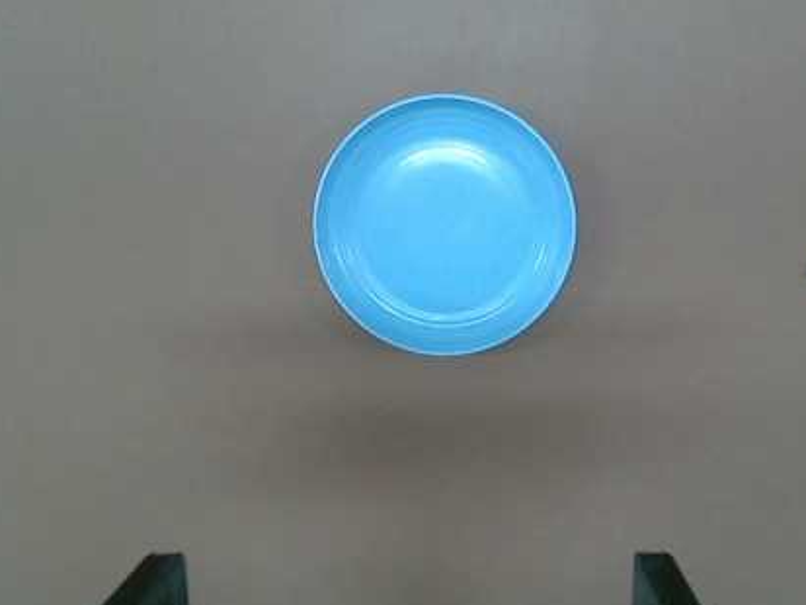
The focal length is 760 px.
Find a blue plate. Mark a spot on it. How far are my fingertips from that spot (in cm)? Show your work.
Where the fingertips would meet: at (413, 569), depth ≈ 16.4 cm
Blue plate: at (445, 227), depth ≈ 58.8 cm
Forward = object depth - fingertip depth = 58.8 - 16.4 = 42.4 cm
Right of the fingertips ≈ -0.1 cm
Down from the fingertips ≈ -10.6 cm
Distance = √(forward² + right² + down²) = √(42.4² + (-0.1)² + (-10.6)²) = 43.7 cm
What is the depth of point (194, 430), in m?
0.627
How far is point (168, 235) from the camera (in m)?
0.597
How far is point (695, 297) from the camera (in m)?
0.604
